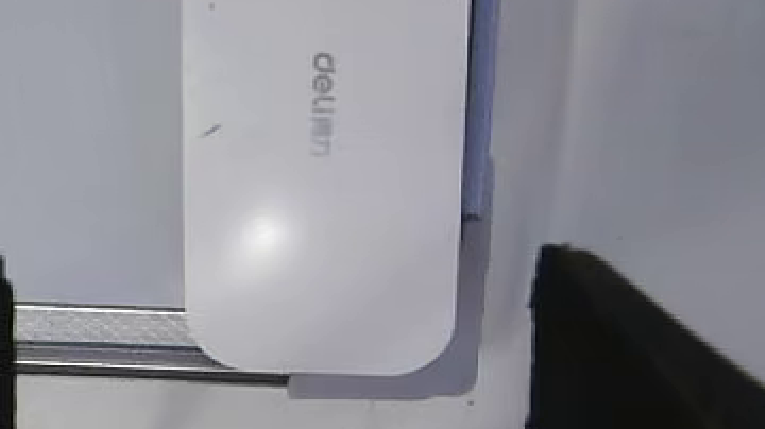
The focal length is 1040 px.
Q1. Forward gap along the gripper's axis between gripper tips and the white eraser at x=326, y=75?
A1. 4.1 in

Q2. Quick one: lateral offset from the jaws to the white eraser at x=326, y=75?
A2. right by 0.6 in

